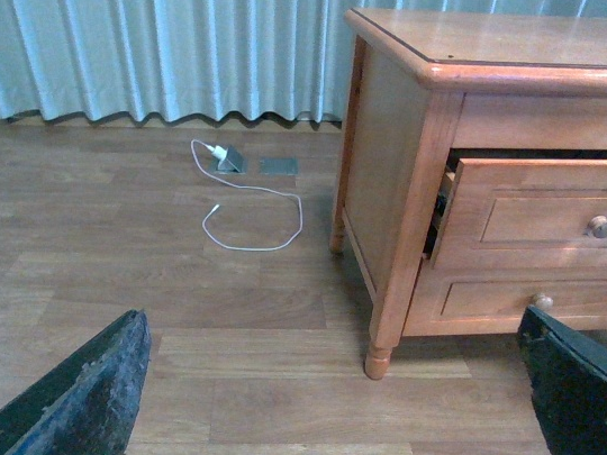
Tell me how far into the scene the surface at column 570, row 174 sits, measured from the camera.
1) 1618 millimetres
2) 937 millimetres
3) 543 millimetres
3
The surface at column 354, row 121 — depth?
1) 834 millimetres
2) 572 millimetres
1
please estimate depth for the surface at column 423, row 246
1) 359 millimetres
2) 577 millimetres
2
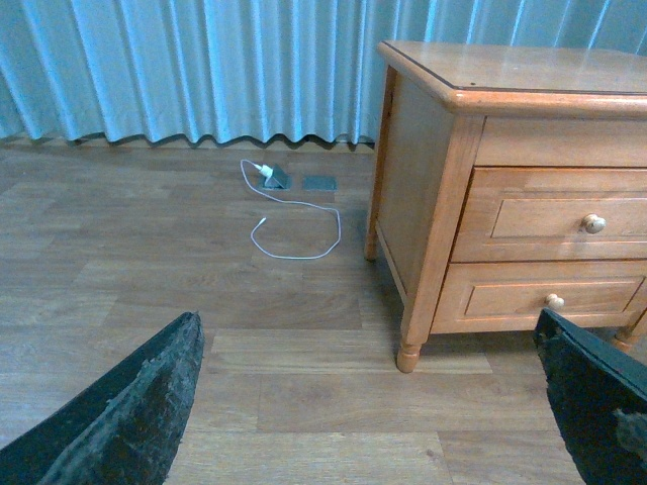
Tell me how far into the scene the surface at column 185, row 467 sits, measured from the camera.
1) 1131 millimetres
2) 308 millimetres
3) 591 millimetres
4) 2166 millimetres
3
The surface at column 87, row 140 — depth?
1) 1062 millimetres
2) 1683 millimetres
3) 670 millimetres
4) 423 millimetres
2
please estimate depth for the surface at column 594, row 282
1) 973 millimetres
2) 625 millimetres
2
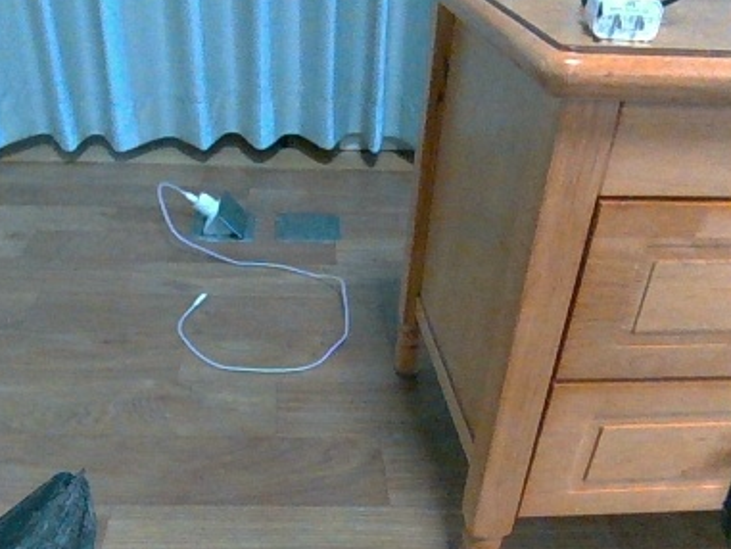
Tell me how far into the scene the surface at column 641, row 233 sits, measured from the camera.
1) 878 millimetres
2) 1446 millimetres
3) 533 millimetres
4) 324 millimetres
3
The surface at column 240, row 448 — depth?
1) 889 millimetres
2) 1478 millimetres
3) 535 millimetres
1
please estimate depth for the surface at column 313, row 112
1) 866 millimetres
2) 1692 millimetres
3) 444 millimetres
2
